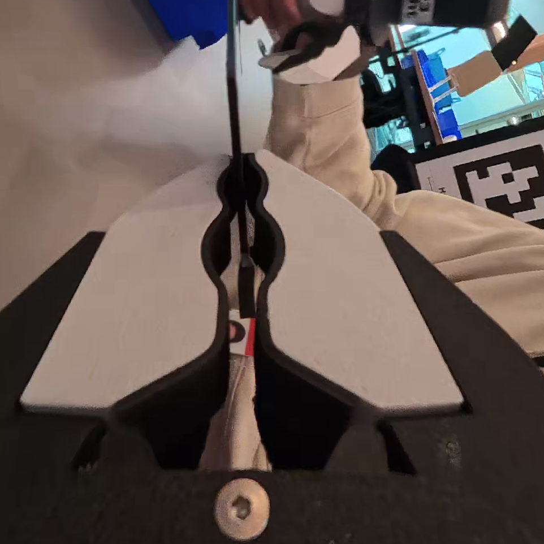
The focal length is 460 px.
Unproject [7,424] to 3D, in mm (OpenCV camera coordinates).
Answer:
(-36, 20, 64)

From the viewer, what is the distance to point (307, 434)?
0.257 feet

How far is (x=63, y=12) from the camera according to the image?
12.15 inches

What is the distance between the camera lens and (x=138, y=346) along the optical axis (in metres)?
0.07

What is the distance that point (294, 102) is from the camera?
1.433 ft

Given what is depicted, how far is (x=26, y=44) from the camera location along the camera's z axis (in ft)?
0.90

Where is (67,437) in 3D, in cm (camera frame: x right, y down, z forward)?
(-2.7, 2.1, 6.3)

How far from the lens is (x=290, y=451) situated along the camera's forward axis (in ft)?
1.34

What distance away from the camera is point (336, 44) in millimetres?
285

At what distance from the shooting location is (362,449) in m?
0.06

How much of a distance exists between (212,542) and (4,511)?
0.89 inches

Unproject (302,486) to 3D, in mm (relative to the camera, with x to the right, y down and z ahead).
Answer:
(3, 23, 56)

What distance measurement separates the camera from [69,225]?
0.941 ft
